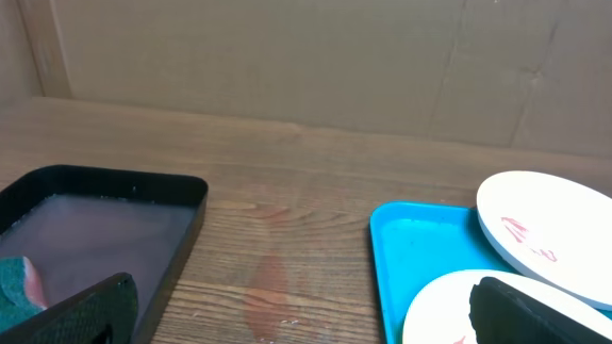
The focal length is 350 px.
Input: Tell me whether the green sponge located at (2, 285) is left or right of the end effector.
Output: Left.
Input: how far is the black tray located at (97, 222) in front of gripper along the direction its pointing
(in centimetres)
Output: 22 cm.
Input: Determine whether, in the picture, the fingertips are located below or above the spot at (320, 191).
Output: Below.
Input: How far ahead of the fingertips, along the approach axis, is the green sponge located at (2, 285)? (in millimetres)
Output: 112 mm.
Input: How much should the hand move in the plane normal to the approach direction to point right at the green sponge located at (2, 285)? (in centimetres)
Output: Left by 22 cm, then down by 11 cm.
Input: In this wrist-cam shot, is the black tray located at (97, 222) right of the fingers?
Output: No.
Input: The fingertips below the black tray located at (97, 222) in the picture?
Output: Yes.
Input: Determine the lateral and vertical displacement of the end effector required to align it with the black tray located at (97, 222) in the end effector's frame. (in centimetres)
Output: Left by 21 cm, then down by 13 cm.
